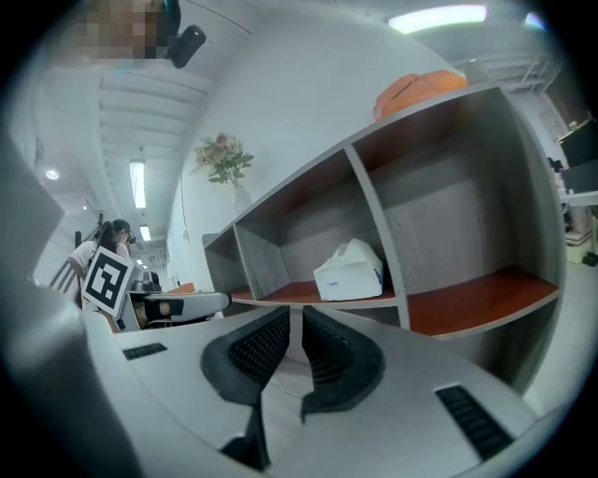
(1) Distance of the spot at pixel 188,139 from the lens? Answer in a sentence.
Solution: The estimated depth of the spot at pixel 188,139 from the camera is 1175 mm.
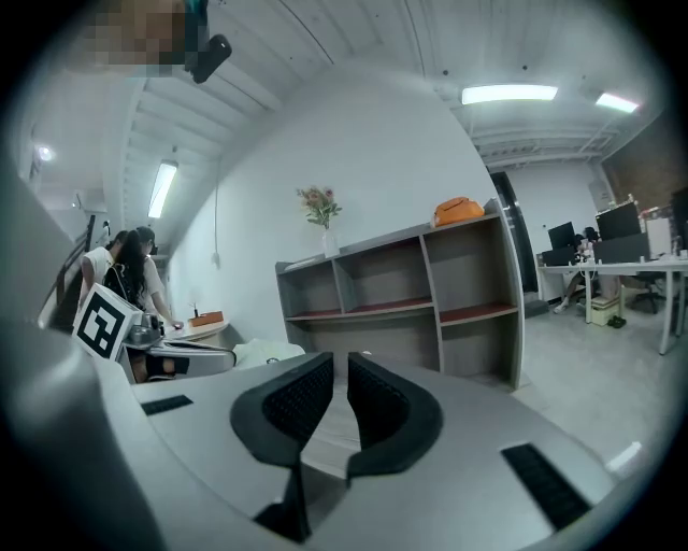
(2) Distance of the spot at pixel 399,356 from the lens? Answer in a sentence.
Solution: The estimated depth of the spot at pixel 399,356 from the camera is 614 mm.
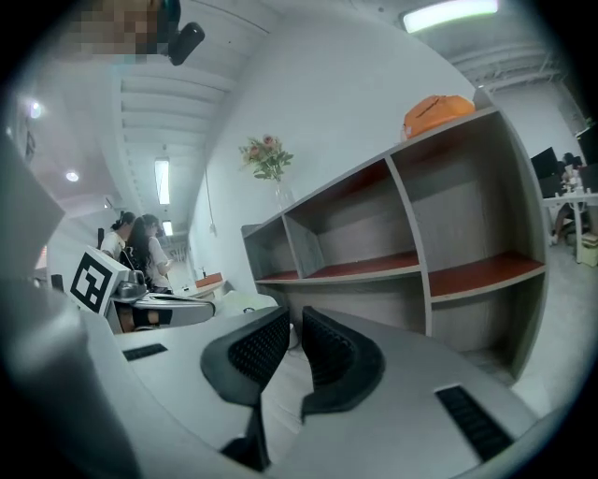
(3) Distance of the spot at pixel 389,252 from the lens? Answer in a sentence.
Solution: The estimated depth of the spot at pixel 389,252 from the camera is 351 mm.
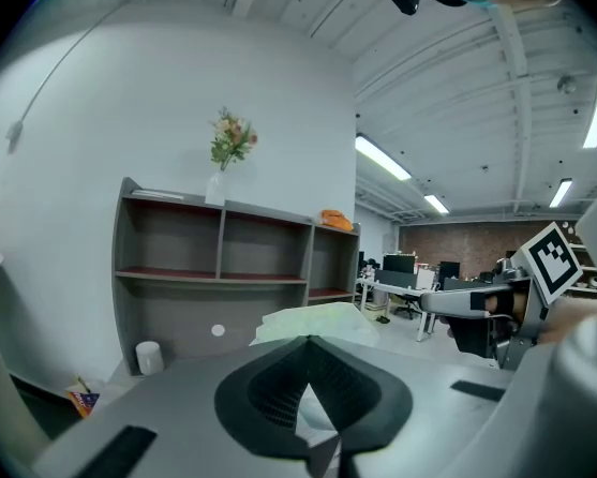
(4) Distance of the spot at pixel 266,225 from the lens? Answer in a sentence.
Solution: The estimated depth of the spot at pixel 266,225 from the camera is 654 mm.
